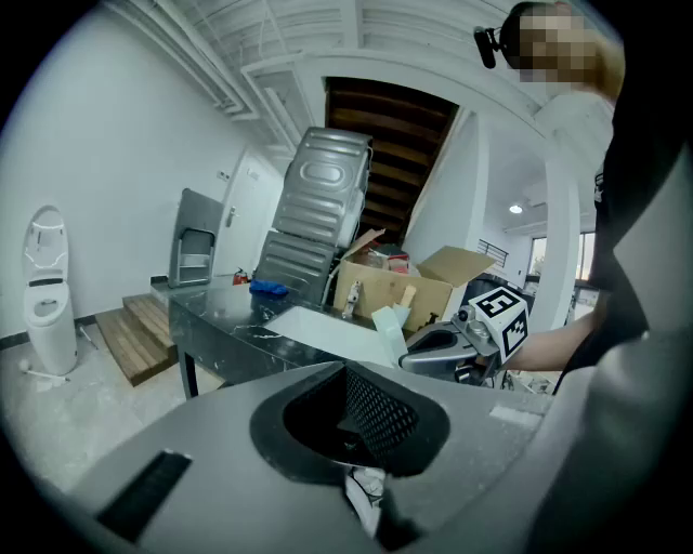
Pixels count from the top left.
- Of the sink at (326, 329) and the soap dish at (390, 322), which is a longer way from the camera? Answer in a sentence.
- The more distant is the sink.
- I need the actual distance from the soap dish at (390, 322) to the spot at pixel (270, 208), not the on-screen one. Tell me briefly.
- Close to 372 cm.
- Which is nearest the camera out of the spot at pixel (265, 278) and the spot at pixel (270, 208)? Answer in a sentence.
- That would be the spot at pixel (265, 278).
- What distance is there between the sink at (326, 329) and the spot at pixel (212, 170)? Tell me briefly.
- approx 252 cm
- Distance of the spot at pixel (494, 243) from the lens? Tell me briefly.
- 376 cm, roughly.
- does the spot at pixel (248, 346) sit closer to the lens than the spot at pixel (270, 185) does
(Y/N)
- Y
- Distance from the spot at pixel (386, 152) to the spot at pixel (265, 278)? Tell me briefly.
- About 181 cm apart.
